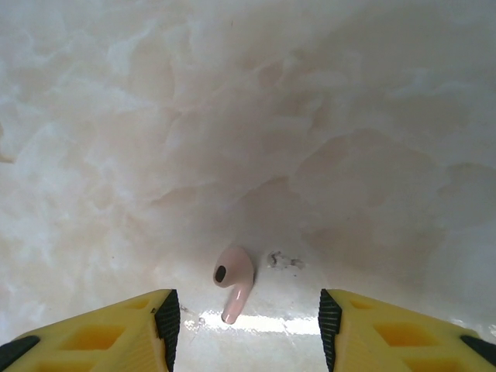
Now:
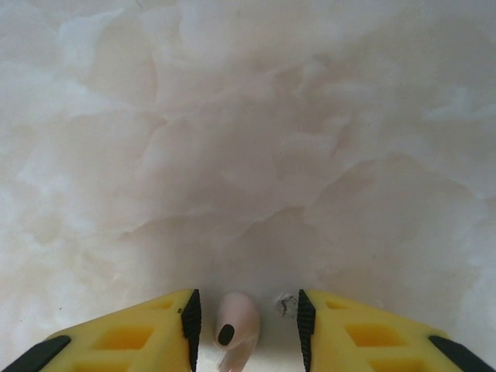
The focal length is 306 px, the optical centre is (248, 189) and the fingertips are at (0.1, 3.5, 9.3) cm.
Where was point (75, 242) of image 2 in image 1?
[121, 207]
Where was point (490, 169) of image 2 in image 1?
[451, 139]
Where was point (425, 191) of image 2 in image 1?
[391, 161]
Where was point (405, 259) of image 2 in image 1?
[376, 221]
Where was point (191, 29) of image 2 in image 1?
[197, 40]
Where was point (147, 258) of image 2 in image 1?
[170, 219]
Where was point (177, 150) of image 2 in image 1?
[189, 135]
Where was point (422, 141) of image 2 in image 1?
[387, 117]
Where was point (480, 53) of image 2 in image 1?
[438, 37]
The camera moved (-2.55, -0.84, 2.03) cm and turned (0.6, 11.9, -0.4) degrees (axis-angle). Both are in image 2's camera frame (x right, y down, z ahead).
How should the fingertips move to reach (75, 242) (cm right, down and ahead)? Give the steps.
Match in image 1: (121, 207)
Lens distortion: small
With the camera's turn undone = (121, 207) rotated by (-0.6, -11.9, 0.4) degrees = (38, 211)
Disparity in x = 38 - 75 = -37 px
Pixels from centre = 38 - 248 = -210 px
Depth = (focal length * move right - pixels from centre * move ahead) / disparity = (306 * (-2.55) - (-210) * 2.03) / (-37) = (-780.3 - (-426.3)) / (-37) = -354 / (-37) = 9.6 cm
Right of the camera = (x - centre x) * depth / focal length = (75 - 248) * 9.6 / 306 = -5.4 cm
Down from the camera = (y - centre y) * depth / focal length = (242 - 189) * 9.6 / 306 = 1.7 cm
From the fingertips = (right, down, depth) - fingertips = (-5.4, 1.7, 9.6) - (0.1, 3.5, 9.3) = (-5.5, -1.8, 0.3) cm
Between the fingers? no
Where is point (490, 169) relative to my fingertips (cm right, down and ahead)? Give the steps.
Match in image 1: (451, 139)
Lens distortion: small
With the camera's turn undone = (451, 139) rotated by (-0.6, -11.9, 0.4) degrees = (370, 148)
Disparity in x = 370 - 490 = -120 px
Pixels from centre = 370 - 248 = 122 px
Depth = (focal length * move right - pixels from centre * move ahead) / disparity = (306 * (-2.55) - 122 * 2.03) / (-120) = (-780.3 - 247.66) / (-120) = -1027.96 / (-120) = 8.6 cm
Right of the camera = (x - centre x) * depth / focal length = (490 - 248) * 8.6 / 306 = 6.8 cm
Down from the camera = (y - centre y) * depth / focal length = (169 - 189) * 8.6 / 306 = -0.6 cm
From the fingertips = (right, down, depth) - fingertips = (6.8, -0.6, 8.6) - (0.1, 3.5, 9.3) = (6.7, -4.1, -0.7) cm
Between the fingers? no
